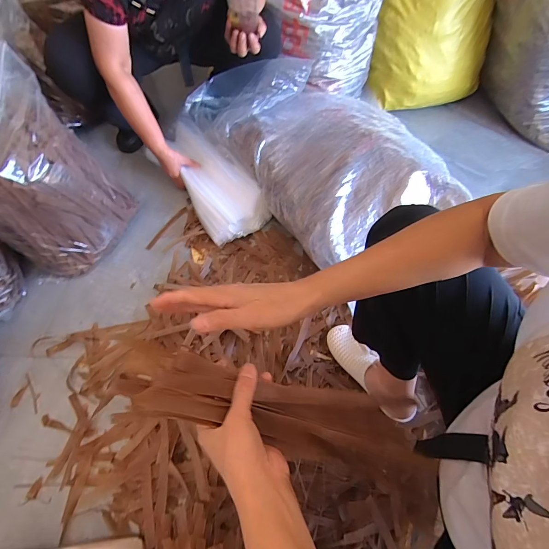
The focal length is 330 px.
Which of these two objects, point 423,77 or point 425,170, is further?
point 423,77

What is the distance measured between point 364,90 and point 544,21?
0.516m

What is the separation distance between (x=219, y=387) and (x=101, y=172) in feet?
2.603

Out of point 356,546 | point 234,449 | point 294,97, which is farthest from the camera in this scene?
point 294,97

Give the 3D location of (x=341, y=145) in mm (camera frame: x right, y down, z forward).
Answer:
(166, -319, 825)

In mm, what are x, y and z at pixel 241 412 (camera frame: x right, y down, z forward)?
(-31, 129, 310)

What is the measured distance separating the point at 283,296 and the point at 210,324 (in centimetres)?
7.4

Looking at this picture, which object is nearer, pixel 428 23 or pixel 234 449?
pixel 234 449

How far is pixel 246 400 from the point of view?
31.9 centimetres

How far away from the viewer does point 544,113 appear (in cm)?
109.5

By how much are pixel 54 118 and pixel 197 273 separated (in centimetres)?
48.5

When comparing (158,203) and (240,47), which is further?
(158,203)

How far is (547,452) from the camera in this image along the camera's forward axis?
0.230 metres

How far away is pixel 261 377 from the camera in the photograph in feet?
1.186

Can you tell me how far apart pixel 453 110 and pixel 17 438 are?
1639mm

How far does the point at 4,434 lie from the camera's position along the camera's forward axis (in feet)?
2.263

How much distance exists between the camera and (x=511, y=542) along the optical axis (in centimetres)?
22.3

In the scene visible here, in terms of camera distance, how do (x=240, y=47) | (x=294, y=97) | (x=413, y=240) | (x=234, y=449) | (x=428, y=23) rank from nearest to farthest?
(x=234, y=449), (x=413, y=240), (x=240, y=47), (x=294, y=97), (x=428, y=23)

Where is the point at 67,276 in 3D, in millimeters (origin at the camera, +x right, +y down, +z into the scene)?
(-541, 5, 871)

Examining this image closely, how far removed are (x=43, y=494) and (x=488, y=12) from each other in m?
1.694

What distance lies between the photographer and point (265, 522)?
0.842ft

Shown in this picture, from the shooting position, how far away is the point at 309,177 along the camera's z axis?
0.826 m

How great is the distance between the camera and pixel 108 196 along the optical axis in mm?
884
